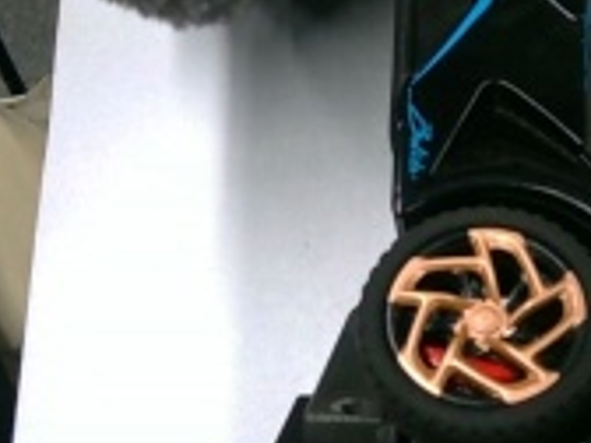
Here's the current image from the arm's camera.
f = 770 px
Give me the range from the camera to the toy car located at (525, 205). around 7.3 cm
Which is the more distant of the surface at (12, 339) and the surface at (378, 89)? the surface at (12, 339)
So how far away from us is the surface at (188, 275) in this picture? around 15.0 cm
Please tell me the depth of the surface at (515, 47) as seen from the camera. around 8.0 cm
distance from camera to the surface at (54, 1)? around 126.9 cm
